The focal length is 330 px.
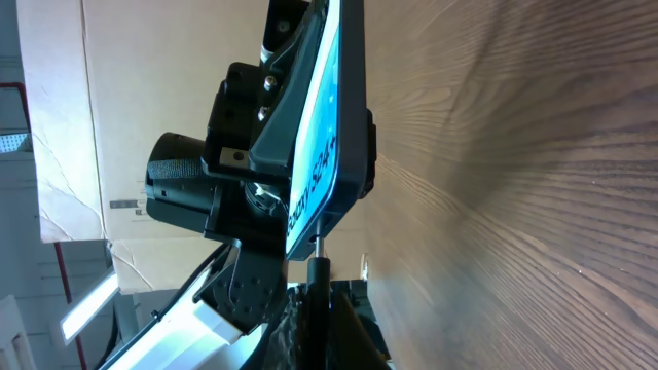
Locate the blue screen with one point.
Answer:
(324, 134)

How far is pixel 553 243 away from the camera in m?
0.231

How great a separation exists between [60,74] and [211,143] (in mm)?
839

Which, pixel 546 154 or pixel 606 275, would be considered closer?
pixel 606 275

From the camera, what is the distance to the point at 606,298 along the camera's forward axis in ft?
0.632

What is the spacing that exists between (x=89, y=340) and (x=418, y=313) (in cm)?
405.9

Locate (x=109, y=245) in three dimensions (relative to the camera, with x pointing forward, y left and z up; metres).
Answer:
(0.852, 0.557, -0.158)

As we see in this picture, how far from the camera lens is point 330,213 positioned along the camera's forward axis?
3.43 inches

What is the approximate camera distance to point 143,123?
2.646 feet

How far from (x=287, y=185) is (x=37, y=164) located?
0.914 meters

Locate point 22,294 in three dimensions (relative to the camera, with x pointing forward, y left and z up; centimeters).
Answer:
(307.6, 282.4, -103.0)

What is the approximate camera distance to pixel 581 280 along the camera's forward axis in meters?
0.209

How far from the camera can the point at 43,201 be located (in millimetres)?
819

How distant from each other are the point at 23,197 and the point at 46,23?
3063 millimetres

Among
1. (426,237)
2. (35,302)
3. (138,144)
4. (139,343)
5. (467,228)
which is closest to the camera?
(139,343)

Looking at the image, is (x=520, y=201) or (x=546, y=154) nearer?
(x=546, y=154)

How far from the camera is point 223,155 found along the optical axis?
7.47 inches

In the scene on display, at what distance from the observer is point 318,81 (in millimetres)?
120
